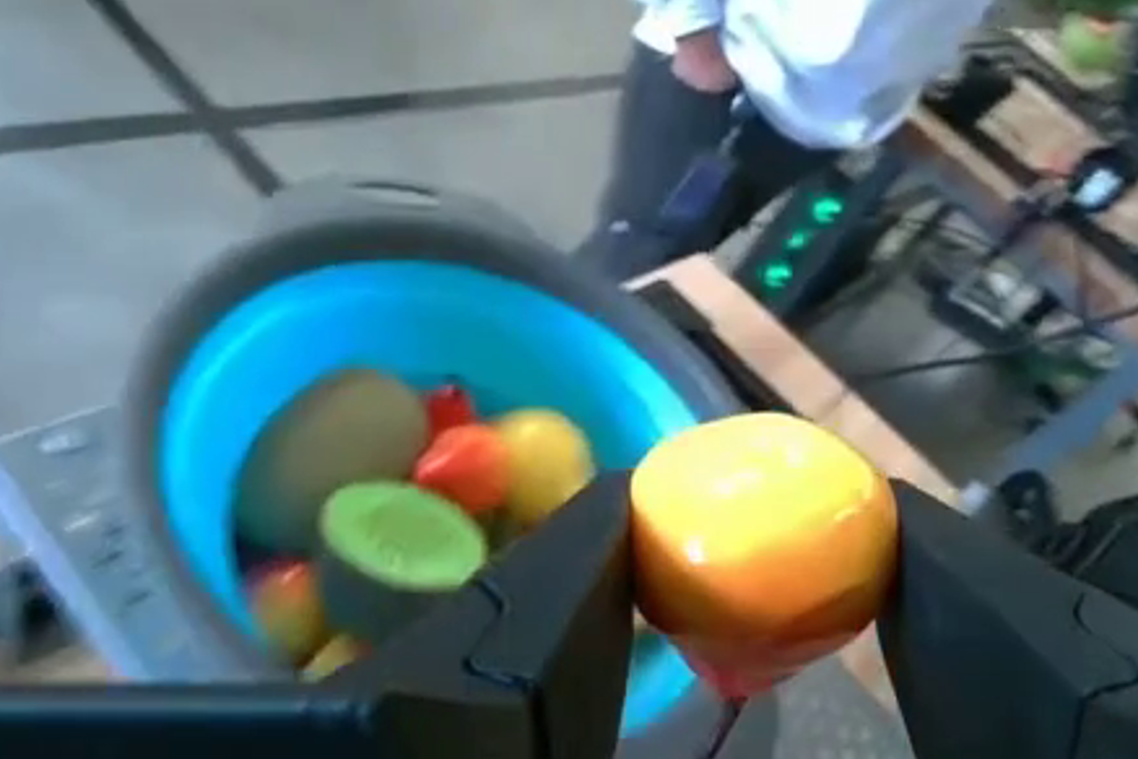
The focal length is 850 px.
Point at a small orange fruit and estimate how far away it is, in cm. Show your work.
Position in the image: (762, 526)
Opposite edges: (659, 441), (854, 636)
Apparent size = √((854 − 659)² + (636 − 441)²) = 276 px
Actual size ≈ 3.0 cm
Distance = focal length × actual size / apparent size = 850 × 3.0 / 276 = 9.2 cm
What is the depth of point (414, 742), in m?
0.04
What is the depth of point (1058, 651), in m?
0.06
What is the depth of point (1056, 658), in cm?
6.2
